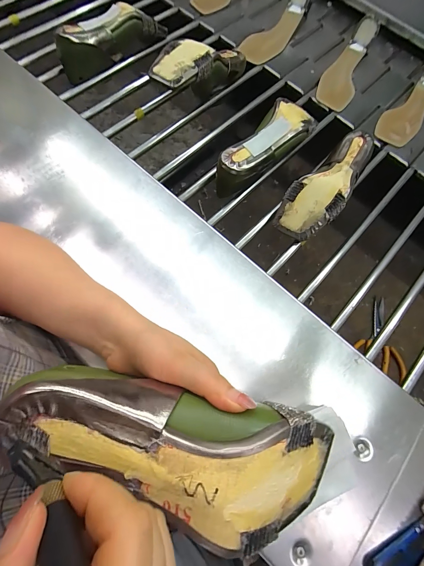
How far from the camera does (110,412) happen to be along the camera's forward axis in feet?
0.549

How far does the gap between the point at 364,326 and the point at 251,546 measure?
545 mm

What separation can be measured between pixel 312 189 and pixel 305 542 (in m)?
0.443

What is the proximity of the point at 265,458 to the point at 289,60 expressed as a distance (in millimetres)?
759

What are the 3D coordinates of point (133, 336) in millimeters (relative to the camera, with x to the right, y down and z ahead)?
(-63, 43, 223)

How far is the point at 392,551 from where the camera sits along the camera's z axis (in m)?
0.288

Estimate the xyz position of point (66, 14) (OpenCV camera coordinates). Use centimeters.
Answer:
(-32.0, -59.0, 60.9)

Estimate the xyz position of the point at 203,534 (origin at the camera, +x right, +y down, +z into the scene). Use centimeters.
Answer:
(-0.5, 14.4, 15.9)

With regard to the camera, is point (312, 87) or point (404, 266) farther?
point (404, 266)

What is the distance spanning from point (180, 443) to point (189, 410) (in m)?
0.025

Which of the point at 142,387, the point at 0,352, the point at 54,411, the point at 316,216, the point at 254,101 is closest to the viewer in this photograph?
the point at 54,411

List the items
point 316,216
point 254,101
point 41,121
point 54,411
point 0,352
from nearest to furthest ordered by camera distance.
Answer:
point 54,411 → point 0,352 → point 316,216 → point 41,121 → point 254,101

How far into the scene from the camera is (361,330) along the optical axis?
0.601 metres

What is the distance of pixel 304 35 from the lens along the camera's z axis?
63.4 cm

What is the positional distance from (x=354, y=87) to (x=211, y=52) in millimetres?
323

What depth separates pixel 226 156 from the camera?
1.462 ft

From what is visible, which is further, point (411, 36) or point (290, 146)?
point (411, 36)

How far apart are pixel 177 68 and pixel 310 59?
329 millimetres

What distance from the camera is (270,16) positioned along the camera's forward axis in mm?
655

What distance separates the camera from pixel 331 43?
63.8cm

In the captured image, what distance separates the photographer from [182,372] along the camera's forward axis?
0.667 feet

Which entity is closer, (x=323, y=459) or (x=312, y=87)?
(x=323, y=459)

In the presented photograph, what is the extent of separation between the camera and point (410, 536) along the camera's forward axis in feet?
0.962
